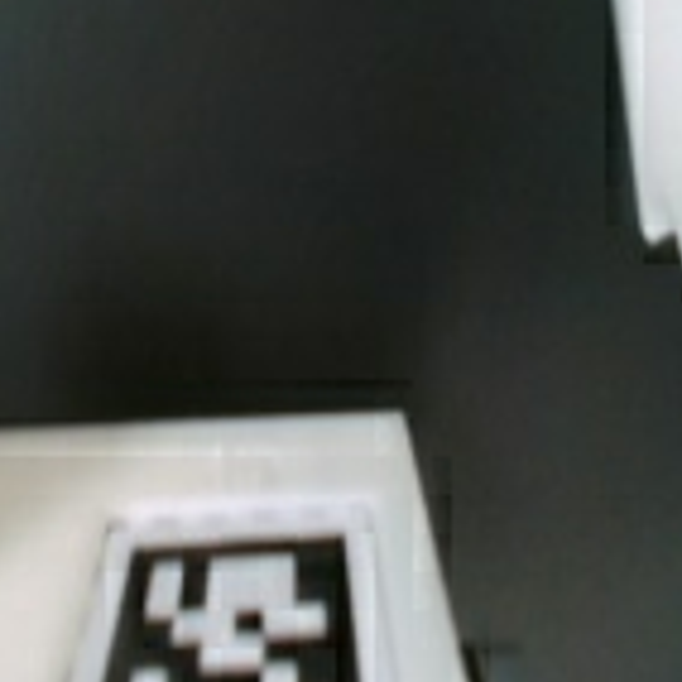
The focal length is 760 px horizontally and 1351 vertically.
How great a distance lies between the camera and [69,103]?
0.306 feet

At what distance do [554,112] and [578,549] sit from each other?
0.036 metres

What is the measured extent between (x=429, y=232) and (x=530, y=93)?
0.016 meters

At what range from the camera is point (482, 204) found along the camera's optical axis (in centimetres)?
10.1

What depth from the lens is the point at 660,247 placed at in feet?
0.345

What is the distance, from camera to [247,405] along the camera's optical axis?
0.102 meters

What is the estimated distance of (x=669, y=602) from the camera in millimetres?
114

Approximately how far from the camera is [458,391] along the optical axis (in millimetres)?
105

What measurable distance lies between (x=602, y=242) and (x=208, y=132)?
5.3cm

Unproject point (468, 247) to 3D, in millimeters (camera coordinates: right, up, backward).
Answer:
(17, 7, -102)

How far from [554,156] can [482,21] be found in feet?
0.047

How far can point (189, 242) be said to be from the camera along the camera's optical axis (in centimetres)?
9.8

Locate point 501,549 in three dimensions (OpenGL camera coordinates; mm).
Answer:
(23, -17, -110)

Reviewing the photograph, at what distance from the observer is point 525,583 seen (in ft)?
0.365

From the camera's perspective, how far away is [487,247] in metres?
0.102

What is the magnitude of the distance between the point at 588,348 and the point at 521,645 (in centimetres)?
2.6

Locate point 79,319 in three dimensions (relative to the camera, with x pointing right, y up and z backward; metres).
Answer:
(-0.034, 0.002, -0.098)
